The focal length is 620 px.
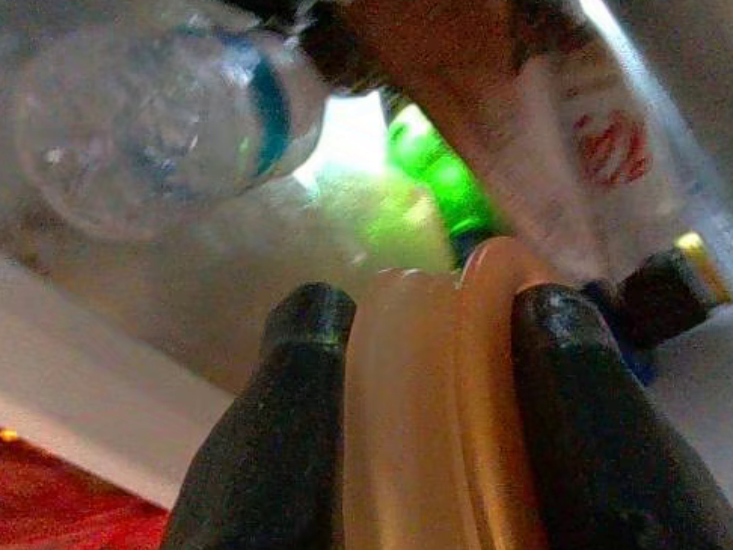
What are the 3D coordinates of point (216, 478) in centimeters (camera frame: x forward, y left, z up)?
(6.2, 1.5, -2.0)

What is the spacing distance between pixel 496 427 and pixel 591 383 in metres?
0.01

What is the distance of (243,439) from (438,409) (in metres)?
0.02

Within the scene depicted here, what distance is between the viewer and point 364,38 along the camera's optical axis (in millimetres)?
301

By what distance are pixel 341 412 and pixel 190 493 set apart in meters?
0.02

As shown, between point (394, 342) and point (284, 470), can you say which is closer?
point (284, 470)

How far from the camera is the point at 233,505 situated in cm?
5.8

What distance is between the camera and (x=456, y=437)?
2.84 inches

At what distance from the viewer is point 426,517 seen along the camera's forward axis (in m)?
0.07

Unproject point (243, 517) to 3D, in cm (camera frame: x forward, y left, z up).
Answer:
(5.7, 1.1, -2.3)

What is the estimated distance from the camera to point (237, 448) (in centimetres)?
6.4

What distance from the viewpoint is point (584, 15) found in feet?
1.01

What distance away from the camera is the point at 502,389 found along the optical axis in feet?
0.26

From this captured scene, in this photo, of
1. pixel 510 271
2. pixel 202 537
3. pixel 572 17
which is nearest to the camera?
pixel 202 537

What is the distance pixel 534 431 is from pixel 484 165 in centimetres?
24.5

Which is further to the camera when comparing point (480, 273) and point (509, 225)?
point (509, 225)

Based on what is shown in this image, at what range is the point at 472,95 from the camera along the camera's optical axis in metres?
0.29

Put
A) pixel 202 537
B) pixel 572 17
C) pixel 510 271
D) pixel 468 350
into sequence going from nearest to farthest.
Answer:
pixel 202 537 → pixel 468 350 → pixel 510 271 → pixel 572 17

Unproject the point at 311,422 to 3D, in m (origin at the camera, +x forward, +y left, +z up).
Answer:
(0.067, 0.006, -0.016)

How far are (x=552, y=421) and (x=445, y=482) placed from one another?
1.4 centimetres

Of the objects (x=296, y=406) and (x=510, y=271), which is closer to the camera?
(x=296, y=406)

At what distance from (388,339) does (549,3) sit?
0.26m

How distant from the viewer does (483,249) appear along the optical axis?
10.0cm
